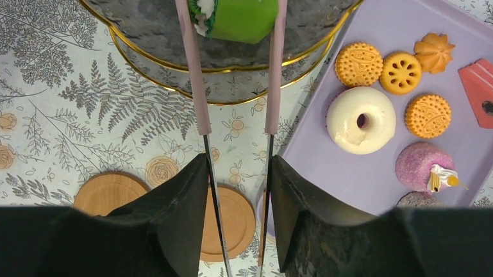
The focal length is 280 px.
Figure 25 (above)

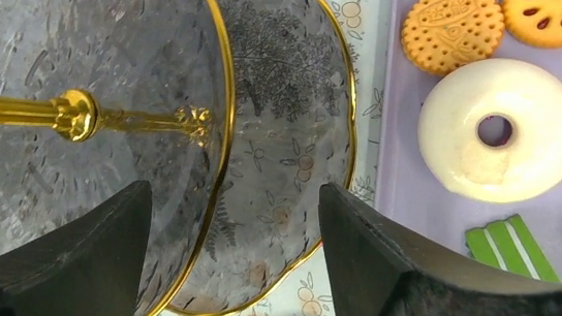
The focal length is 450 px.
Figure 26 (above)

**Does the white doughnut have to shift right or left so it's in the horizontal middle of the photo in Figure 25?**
left

